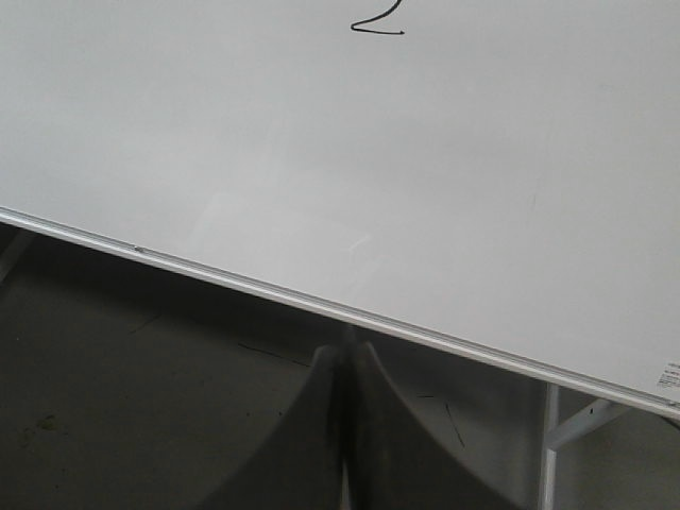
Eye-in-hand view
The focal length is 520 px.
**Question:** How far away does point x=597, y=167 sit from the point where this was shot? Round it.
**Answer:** Around 16 in

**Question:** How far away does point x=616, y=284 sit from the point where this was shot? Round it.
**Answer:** Around 17 in

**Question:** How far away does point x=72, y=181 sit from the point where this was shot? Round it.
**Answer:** Around 20 in

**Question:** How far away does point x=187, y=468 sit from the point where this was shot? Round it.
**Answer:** Around 42 in

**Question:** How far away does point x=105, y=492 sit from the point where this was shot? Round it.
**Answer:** Around 41 in

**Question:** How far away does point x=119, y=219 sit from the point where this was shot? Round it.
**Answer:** Around 21 in

